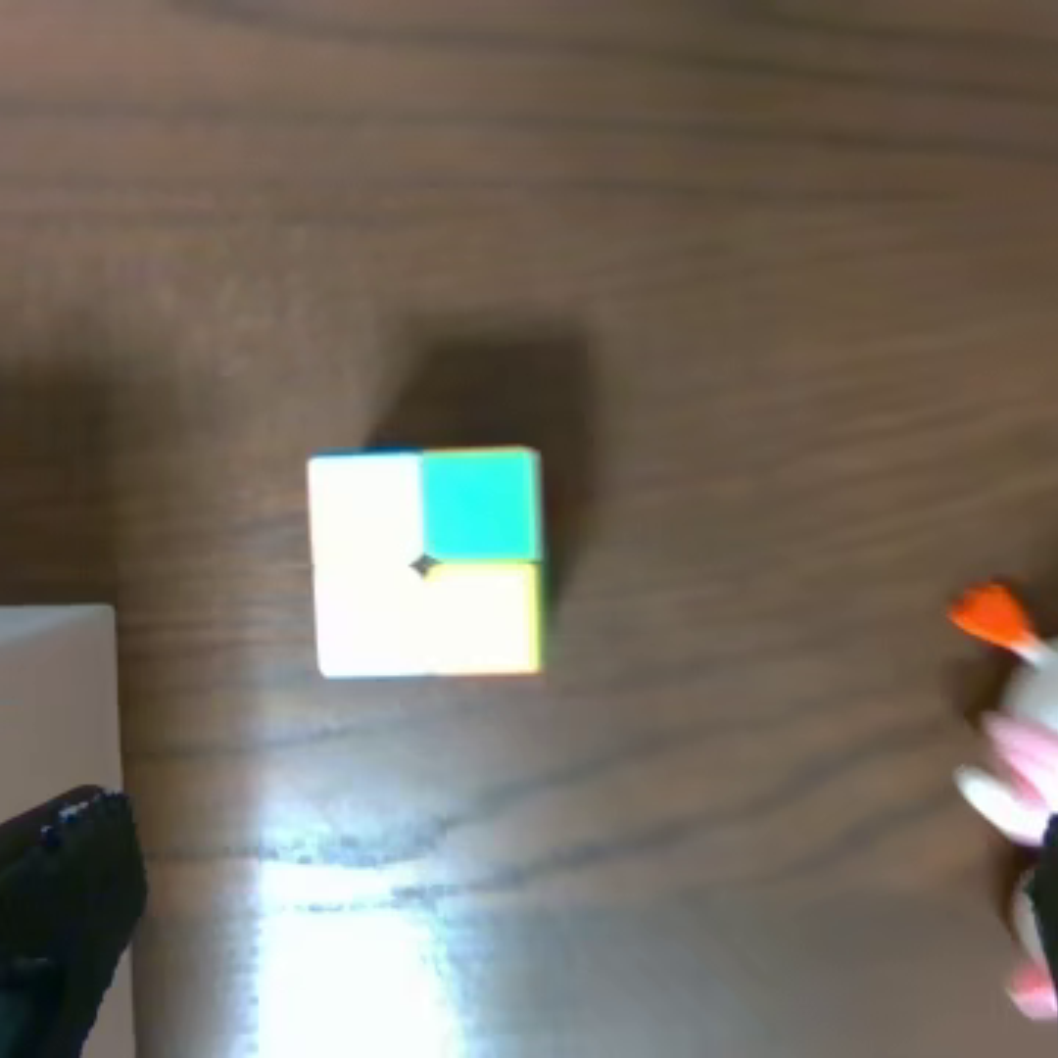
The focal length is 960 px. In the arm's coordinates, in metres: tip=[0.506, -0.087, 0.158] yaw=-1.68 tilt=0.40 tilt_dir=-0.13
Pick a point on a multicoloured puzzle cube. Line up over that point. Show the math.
Multicoloured puzzle cube: pixel (427, 515)
Where the gripper would land: (576, 633)
Offset right in the image: about -0.033 m
Offset up in the image: about 0.034 m
Image right, in the arm's axes = (cos(yaw), sin(yaw)) = (cos(-1.68), sin(-1.68)) = (-0.109, -0.994)
Image up, in the arm's axes = (-sin(yaw), cos(yaw)) = (0.994, -0.109)
Move = offset right * image right + offset up * image up = -0.033 * (-0.109, -0.994) + 0.034 * (0.994, -0.109) = (0.037, 0.029) m
Target = tip + move = (0.506, -0.087) + (0.037, 0.029) = (0.543, -0.058) m
Distance to move = sqrt(0.037^2 + 0.029^2) = 0.047 m
Lined up before the move (within 0.02 m)? 0.047 >= 0.02, so no
